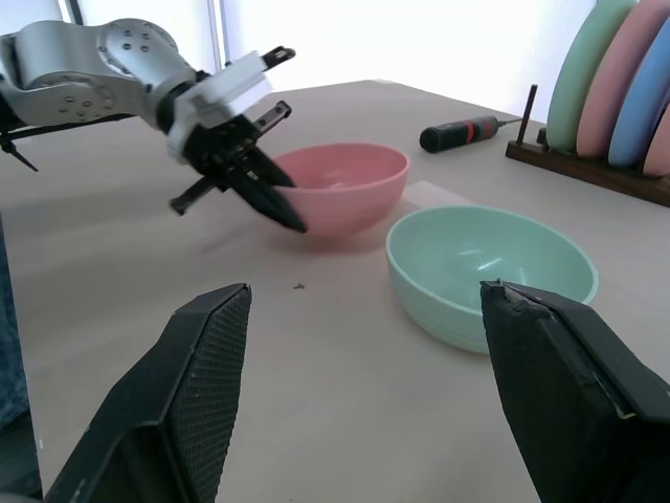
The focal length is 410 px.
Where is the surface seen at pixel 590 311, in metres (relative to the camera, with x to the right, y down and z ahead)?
(0.047, 0.011, 0.074)

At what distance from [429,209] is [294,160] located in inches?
5.88

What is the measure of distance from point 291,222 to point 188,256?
96 millimetres

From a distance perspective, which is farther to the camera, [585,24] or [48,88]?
[585,24]

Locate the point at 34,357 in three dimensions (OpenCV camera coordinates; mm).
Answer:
(-186, 67, 259)

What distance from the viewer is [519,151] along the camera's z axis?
56.6cm

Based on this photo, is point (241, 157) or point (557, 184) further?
point (557, 184)

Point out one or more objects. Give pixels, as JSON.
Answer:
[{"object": "green bowl", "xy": [491, 270]}, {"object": "pink bowl", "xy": [340, 188]}]

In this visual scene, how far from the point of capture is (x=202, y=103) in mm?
269

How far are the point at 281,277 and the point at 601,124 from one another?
0.417 m

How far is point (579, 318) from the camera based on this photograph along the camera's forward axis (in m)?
0.072

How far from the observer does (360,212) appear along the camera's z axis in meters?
0.330

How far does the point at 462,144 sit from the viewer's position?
0.603 meters

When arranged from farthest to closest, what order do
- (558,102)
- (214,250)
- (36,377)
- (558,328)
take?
(558,102)
(214,250)
(36,377)
(558,328)

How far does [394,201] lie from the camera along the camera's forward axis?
0.350 m

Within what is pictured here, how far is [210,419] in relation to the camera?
0.071 meters

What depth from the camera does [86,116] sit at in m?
0.317

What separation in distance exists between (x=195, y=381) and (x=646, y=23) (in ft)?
1.821
